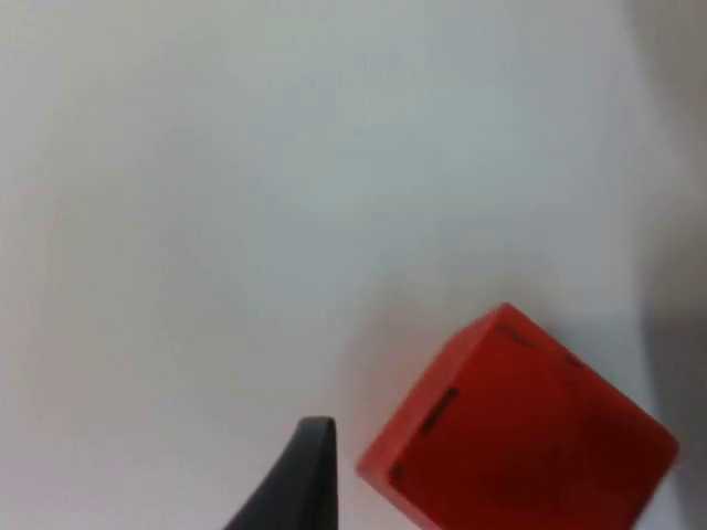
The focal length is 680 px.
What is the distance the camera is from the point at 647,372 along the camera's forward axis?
0.683 feet

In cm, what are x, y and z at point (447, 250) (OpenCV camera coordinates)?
(2.8, -0.8, 21.1)

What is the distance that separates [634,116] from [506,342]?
0.395 ft

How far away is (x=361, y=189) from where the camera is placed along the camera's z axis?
212 mm

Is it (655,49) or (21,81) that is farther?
(655,49)

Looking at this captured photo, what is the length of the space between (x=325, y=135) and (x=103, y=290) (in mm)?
82

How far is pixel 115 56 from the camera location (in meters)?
0.21

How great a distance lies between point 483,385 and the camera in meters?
0.15

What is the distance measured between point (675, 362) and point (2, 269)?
0.657ft

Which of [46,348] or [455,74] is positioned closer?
[46,348]

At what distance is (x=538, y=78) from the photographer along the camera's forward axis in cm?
23.0

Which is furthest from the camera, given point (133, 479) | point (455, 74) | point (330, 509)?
point (455, 74)

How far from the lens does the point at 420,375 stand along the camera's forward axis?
19.9 cm

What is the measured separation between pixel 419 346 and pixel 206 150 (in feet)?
0.29

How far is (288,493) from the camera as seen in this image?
9.0 centimetres

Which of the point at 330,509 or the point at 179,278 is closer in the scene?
the point at 330,509

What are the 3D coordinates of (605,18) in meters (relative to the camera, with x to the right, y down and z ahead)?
(0.087, -0.091, 0.240)

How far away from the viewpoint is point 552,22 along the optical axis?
0.776ft

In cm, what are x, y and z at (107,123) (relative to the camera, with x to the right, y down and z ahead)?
(-7.6, -4.7, 20.8)

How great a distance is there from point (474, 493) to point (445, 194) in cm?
10.1

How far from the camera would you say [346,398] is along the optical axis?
0.640ft

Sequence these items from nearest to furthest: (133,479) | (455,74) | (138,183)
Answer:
(133,479) → (138,183) → (455,74)

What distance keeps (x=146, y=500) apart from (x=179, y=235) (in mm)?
75
